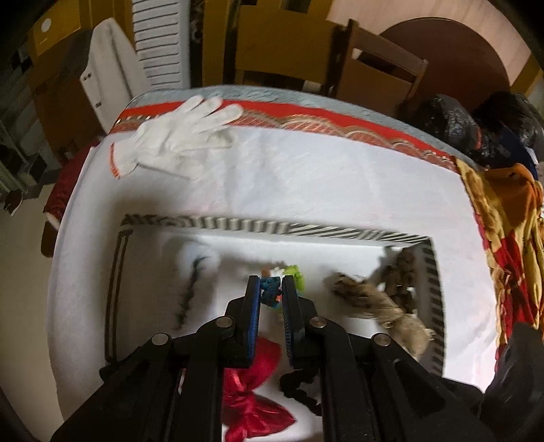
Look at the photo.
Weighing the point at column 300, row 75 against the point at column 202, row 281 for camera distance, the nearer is the point at column 202, row 281.
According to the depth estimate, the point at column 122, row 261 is 14.4 cm from the camera.
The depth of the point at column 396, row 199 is 26.4 cm.
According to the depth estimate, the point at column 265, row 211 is 21.6 cm from the camera.
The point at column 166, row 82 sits 61.6 cm from the camera.
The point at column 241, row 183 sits 22.5 cm from the camera.
